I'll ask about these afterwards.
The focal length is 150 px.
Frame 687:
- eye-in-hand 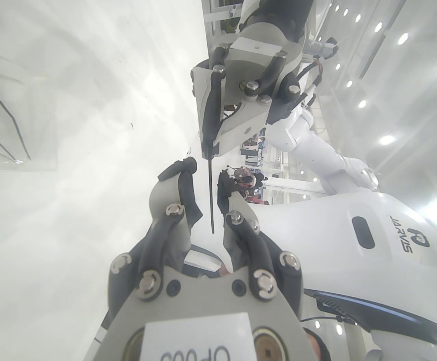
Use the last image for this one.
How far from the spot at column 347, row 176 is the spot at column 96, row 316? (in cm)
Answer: 69.9
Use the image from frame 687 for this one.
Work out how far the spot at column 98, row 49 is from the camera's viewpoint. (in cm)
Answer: 22.7
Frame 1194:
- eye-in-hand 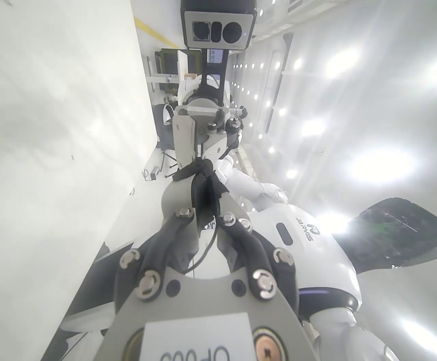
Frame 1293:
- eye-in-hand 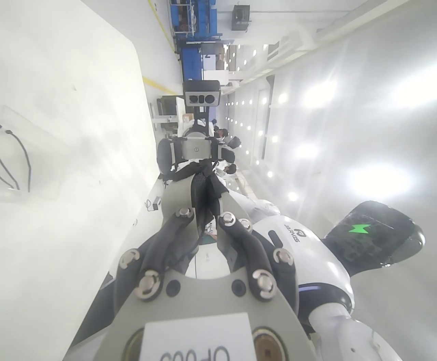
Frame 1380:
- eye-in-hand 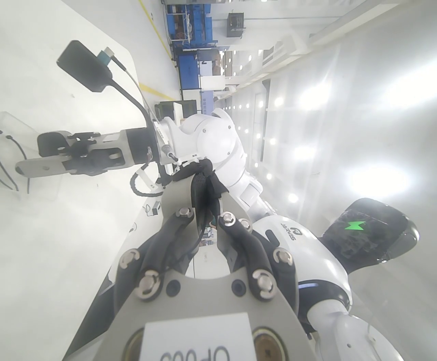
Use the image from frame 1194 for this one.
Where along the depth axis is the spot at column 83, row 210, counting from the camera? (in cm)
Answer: 31.9
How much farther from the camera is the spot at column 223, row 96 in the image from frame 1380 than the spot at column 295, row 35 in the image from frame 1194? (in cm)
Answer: 171.9
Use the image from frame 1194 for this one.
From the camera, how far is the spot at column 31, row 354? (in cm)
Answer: 22.5
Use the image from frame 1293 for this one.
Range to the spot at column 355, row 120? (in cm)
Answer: 344.8
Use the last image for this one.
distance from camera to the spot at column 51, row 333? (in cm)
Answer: 25.6
